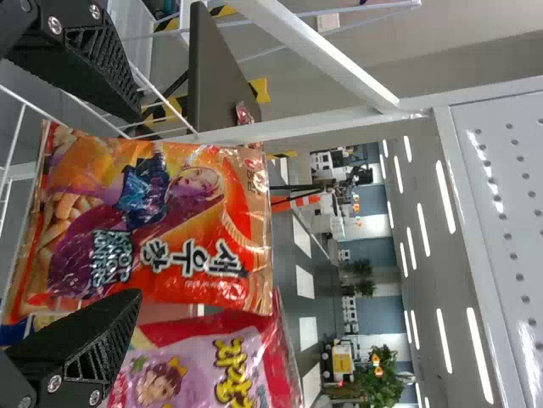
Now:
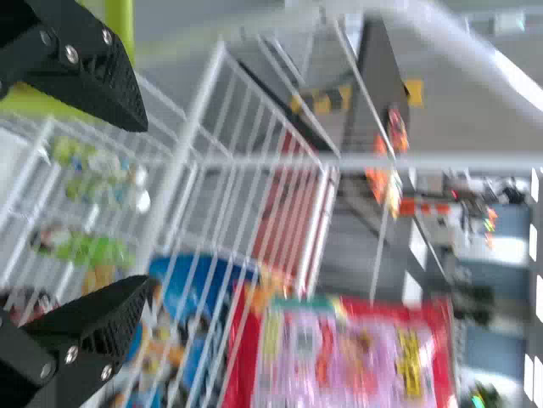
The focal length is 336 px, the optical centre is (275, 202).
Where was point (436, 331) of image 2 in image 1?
[265, 330]
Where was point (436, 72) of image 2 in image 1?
[278, 71]
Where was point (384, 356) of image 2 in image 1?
[201, 384]
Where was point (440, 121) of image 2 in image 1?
[291, 116]
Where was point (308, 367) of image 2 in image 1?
out of view
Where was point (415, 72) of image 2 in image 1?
[260, 73]
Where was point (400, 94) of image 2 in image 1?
[245, 92]
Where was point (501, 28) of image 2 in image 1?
[322, 27]
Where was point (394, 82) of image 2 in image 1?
[237, 81]
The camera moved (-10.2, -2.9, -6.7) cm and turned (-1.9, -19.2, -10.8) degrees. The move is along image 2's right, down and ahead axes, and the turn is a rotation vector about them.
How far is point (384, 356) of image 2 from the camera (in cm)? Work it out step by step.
In image 1: (201, 384)
Lens distortion: small
Without the rotation = (201, 384) rotated by (1.9, 19.2, 10.8) degrees = (284, 359)
Parallax in x = 284 - 384 = -100 px
Pixels from centre = 284 - 275 = 9 px
Depth = (focal length * move right - pixels from centre * move ahead) / parallax = (336 * (-10.2) - 9 * (-6.7)) / (-100) = (-3427.2 - (-60.3)) / (-100) = -3366.9 / (-100) = 33.7 cm
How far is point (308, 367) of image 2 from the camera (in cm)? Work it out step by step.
In image 1: out of view, so can't triangulate
Depth by eye ~ 32.3 cm
